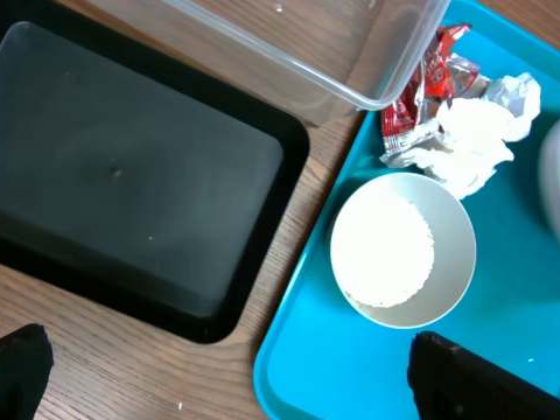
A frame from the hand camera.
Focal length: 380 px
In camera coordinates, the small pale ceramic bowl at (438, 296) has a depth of 31.0 centimeters.
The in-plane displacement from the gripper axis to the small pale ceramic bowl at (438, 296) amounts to 17.0 centimeters to the right and 12.7 centimeters down.
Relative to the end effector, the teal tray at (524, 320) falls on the right.
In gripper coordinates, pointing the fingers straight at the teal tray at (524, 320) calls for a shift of 27.7 centimeters to the right and 17.6 centimeters down.
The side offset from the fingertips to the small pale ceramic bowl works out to 17.0 centimeters to the right.
